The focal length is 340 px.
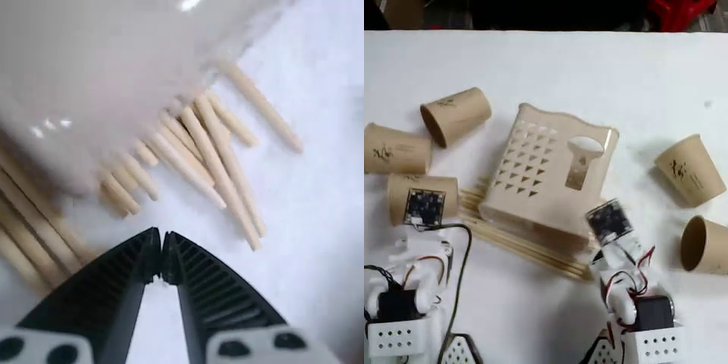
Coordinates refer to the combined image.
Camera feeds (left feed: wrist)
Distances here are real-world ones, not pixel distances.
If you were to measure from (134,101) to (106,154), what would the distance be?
0.03 metres

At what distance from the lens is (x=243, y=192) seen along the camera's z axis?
0.503 feet

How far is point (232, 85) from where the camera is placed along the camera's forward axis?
0.530 ft

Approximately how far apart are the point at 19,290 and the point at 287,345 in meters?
0.10

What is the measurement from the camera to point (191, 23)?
15.6cm

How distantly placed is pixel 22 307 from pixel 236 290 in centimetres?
8.6

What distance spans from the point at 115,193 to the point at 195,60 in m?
0.07

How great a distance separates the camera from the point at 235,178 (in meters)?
0.15

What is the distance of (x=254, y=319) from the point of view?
85 millimetres

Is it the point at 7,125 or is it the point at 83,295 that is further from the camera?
the point at 7,125

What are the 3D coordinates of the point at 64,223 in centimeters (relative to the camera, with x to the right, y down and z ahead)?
(-4.7, 1.7, 13.6)

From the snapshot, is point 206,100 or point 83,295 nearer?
point 83,295

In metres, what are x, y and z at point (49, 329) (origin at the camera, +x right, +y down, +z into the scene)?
(-0.031, 0.034, 0.079)

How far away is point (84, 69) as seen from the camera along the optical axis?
0.14 meters

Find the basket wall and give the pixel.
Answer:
(78, 68)

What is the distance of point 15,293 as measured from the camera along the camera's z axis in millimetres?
131

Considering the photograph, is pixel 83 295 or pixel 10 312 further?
pixel 10 312

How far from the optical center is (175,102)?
0.499 ft
